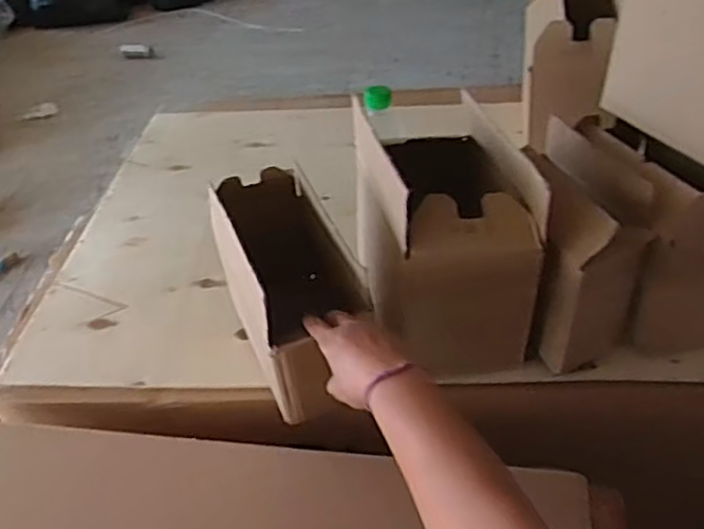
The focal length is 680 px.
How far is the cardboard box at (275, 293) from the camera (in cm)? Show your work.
Endpoints: (229, 176), (330, 409)
Actual span ≈ 26.8 cm
Span in the image = √((330 − 229)² + (409 − 176)²) = 254 px
Distance from the camera = focal length × actual span ÷ span in the image = 680 × 26.8 ÷ 254 = 71.7 cm
